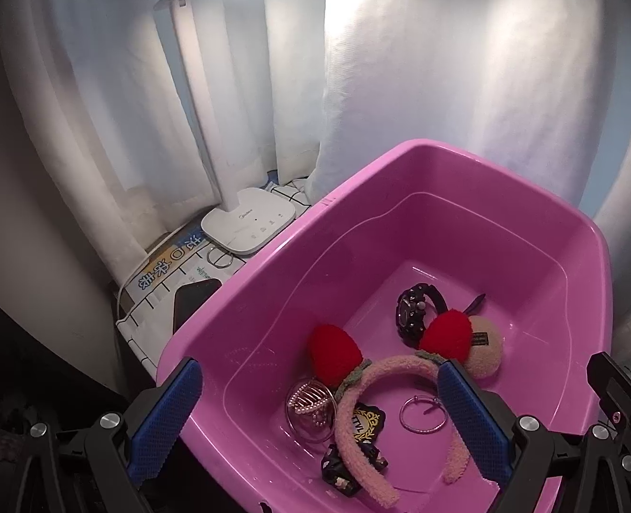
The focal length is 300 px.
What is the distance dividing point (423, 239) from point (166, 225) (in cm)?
44.7

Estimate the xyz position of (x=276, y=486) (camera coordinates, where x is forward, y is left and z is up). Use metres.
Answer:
(0.122, 0.022, -0.123)

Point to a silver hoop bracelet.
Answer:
(422, 416)

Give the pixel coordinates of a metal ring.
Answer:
(219, 257)

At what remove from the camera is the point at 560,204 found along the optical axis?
0.222m

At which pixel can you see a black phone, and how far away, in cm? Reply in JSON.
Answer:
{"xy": [190, 299], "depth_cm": 40.3}

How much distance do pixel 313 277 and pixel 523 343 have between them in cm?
27.1

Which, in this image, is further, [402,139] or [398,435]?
[402,139]

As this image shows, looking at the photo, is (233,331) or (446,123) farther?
(446,123)

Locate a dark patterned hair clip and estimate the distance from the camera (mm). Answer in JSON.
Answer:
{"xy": [343, 471], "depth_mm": 225}

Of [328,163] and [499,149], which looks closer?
[499,149]

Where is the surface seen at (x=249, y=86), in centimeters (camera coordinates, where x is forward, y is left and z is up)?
(45.6, 11.8, 30.5)

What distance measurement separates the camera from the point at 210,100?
0.369m

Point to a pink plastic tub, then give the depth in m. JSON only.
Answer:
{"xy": [416, 159], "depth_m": 0.301}

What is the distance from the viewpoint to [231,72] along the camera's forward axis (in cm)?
39.0

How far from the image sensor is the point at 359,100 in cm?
29.7

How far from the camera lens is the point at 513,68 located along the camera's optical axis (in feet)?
0.641

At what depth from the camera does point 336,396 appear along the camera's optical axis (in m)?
0.258

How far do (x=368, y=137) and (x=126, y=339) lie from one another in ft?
1.463

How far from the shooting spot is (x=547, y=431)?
0.051 meters

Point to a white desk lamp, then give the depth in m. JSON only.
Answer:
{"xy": [248, 221], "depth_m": 0.488}

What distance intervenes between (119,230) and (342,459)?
1.424ft

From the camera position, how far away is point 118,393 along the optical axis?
54.3cm
